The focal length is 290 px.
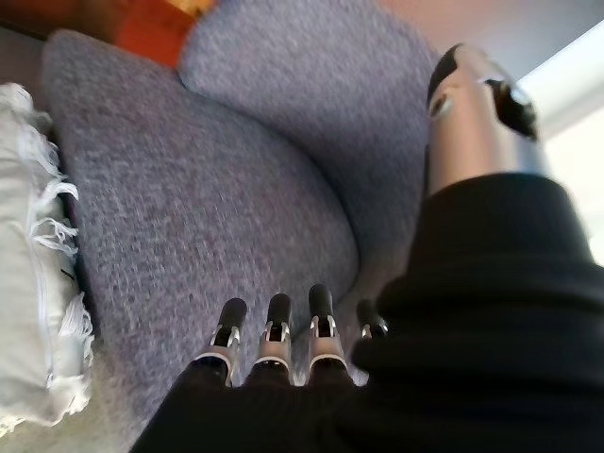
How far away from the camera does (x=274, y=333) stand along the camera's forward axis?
107 mm

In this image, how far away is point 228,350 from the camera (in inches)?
3.99

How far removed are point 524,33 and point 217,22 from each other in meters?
0.649

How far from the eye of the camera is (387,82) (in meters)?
0.653

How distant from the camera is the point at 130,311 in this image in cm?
30.0

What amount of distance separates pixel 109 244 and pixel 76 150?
129 millimetres

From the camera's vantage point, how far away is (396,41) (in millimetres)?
615

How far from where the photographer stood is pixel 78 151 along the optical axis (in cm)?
34.7

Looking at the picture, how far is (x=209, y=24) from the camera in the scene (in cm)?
48.9

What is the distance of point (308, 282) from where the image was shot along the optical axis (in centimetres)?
48.3

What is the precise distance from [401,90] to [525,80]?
0.899 ft

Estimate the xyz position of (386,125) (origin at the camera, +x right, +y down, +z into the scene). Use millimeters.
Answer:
(220, -250, 687)

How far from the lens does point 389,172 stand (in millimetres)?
696

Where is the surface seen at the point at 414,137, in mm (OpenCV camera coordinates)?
(279, -215, 667)

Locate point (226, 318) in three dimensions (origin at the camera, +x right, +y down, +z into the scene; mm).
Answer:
(-28, 37, 120)
